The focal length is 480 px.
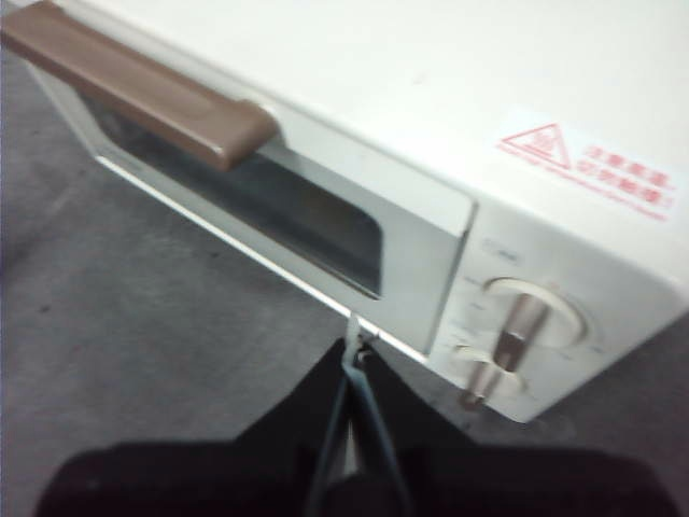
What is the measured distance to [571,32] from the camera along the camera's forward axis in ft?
0.574

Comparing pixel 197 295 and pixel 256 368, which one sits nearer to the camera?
pixel 256 368

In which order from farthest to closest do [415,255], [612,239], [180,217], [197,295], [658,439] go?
[180,217] > [197,295] > [658,439] > [415,255] > [612,239]

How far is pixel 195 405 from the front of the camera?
30.9 centimetres

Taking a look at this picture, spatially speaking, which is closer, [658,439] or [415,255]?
[415,255]

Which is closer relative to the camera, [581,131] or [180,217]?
[581,131]

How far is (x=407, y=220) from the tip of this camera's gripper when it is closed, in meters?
0.063

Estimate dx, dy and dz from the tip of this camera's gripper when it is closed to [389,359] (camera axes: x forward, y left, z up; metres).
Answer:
(0.188, -0.024, -0.042)

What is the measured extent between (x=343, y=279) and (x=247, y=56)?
0.133m

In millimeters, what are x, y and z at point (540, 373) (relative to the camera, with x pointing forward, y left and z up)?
(206, -79, -49)

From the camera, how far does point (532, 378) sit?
8.43 inches

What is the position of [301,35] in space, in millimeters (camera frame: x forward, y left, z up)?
(179, 19, 82)

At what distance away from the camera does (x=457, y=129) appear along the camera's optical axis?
0.504 feet

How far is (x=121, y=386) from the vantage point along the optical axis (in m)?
0.316

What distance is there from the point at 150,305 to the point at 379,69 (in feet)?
0.827

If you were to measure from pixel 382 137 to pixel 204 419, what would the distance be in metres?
0.229

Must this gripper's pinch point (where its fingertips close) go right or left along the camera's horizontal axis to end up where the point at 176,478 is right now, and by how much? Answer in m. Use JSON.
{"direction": "left", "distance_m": 0.019}

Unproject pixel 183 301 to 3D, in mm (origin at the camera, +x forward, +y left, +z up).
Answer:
(344, 120, -31)

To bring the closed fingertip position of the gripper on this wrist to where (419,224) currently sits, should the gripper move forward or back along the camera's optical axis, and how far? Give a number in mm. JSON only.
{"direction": "forward", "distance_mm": 43}

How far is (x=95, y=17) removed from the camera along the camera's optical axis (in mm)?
197

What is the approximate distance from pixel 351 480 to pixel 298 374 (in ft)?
0.828

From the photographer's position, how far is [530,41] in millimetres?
173

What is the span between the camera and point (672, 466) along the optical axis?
0.932 feet

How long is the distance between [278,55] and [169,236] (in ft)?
0.770

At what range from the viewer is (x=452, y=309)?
0.211 m

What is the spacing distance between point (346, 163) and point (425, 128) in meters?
0.033

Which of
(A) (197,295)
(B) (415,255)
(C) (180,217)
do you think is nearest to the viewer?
(B) (415,255)
